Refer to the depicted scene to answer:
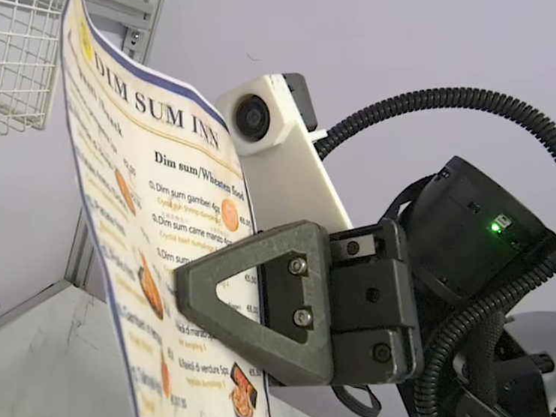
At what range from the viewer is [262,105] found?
9.87 inches

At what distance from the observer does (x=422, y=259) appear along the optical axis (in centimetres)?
29.5

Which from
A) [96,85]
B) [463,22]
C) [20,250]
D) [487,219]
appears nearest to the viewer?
[96,85]

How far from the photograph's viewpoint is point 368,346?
0.713 feet

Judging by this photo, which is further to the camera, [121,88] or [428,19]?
[428,19]

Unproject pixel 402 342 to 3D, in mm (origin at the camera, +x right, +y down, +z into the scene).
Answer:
(48, 53, 224)

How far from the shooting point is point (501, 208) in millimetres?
285

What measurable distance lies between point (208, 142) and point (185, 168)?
2.3 centimetres

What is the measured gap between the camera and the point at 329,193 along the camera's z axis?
257 mm

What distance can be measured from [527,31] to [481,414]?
19.01 inches

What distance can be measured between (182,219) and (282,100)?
8.7cm

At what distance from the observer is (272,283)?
225 mm

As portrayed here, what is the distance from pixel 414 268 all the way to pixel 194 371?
0.515ft

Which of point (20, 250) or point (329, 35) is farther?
point (329, 35)

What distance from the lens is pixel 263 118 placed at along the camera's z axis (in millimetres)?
252

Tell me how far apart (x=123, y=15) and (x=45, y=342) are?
403mm

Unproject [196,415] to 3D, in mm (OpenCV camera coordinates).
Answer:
(-29, 67, 169)

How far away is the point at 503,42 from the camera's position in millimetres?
655

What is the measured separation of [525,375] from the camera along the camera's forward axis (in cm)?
30.8

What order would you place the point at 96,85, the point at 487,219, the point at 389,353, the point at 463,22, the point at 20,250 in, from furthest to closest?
the point at 463,22 → the point at 20,250 → the point at 487,219 → the point at 389,353 → the point at 96,85

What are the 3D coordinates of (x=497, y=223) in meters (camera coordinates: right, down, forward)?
(0.104, 0.009, 0.285)

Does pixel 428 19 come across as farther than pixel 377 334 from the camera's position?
Yes

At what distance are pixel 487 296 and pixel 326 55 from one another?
1.482 feet
